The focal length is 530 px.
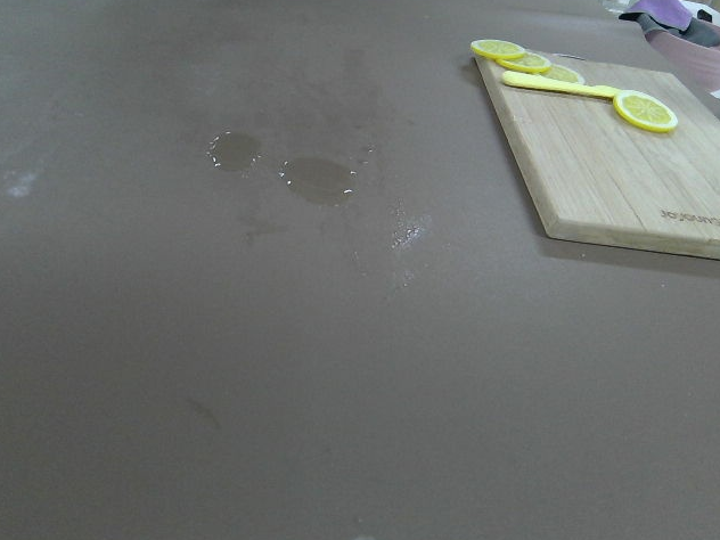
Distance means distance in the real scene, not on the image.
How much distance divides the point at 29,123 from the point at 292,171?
18.3 cm

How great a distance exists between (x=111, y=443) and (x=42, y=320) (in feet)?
0.25

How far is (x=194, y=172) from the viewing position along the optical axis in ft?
1.16

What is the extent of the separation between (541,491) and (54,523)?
7.46 inches

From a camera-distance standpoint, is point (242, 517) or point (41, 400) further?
point (41, 400)

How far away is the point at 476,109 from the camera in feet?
1.63

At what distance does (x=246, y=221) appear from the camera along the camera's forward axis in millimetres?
323

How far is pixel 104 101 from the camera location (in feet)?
1.31

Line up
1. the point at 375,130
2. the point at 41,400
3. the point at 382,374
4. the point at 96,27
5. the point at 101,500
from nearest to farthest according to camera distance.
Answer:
the point at 101,500, the point at 41,400, the point at 382,374, the point at 375,130, the point at 96,27

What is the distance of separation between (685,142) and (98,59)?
20.56 inches

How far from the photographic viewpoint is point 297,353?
0.26 m

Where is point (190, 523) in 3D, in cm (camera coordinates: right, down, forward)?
(-6.2, 9.3, 19.3)

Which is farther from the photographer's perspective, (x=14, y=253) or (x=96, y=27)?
(x=96, y=27)

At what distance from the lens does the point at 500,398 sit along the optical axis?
0.26m

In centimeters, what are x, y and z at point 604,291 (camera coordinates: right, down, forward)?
(15.3, 1.3, 32.9)

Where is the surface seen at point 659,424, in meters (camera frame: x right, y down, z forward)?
(0.148, 0.076, 0.260)

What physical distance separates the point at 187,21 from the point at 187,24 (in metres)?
0.01

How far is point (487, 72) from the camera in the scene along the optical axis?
1.765 ft

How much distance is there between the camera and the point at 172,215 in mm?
317

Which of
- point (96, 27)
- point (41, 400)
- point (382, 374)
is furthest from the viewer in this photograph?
point (96, 27)

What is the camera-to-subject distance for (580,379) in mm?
273

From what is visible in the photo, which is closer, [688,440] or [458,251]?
[688,440]

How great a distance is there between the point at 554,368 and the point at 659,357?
68 millimetres
